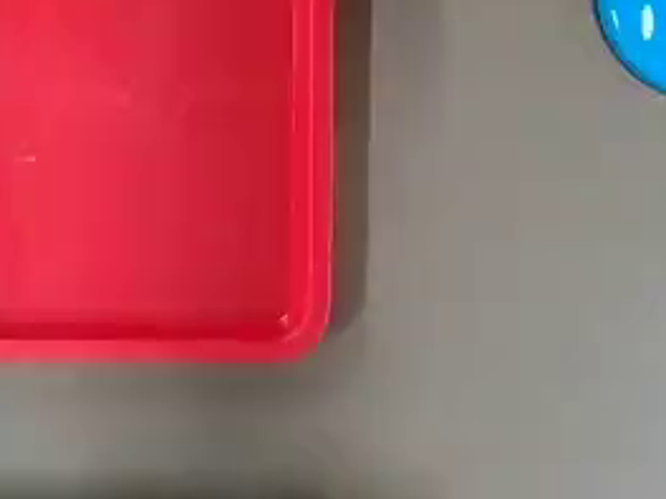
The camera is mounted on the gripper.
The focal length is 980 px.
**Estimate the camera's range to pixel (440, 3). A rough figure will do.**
around 0.64m

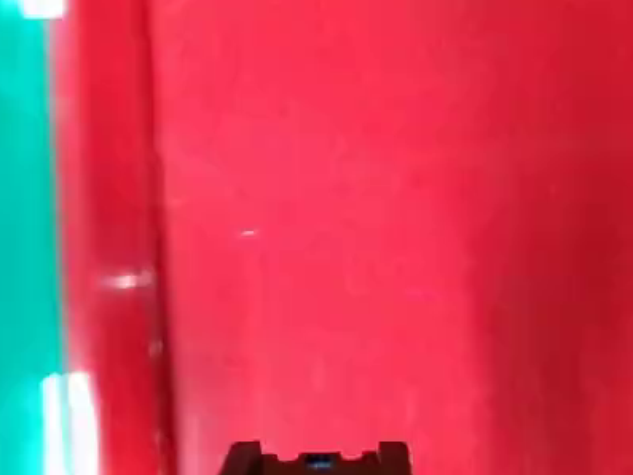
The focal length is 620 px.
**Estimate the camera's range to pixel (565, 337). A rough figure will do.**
around 0.23m

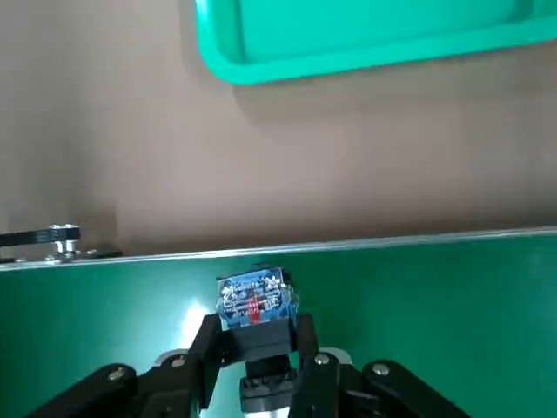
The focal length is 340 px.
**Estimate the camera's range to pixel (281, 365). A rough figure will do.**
around 0.14m

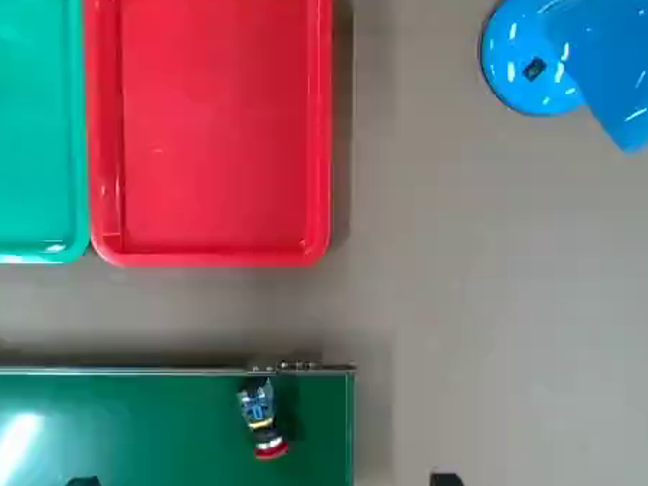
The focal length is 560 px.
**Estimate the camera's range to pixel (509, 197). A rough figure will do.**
around 0.64m

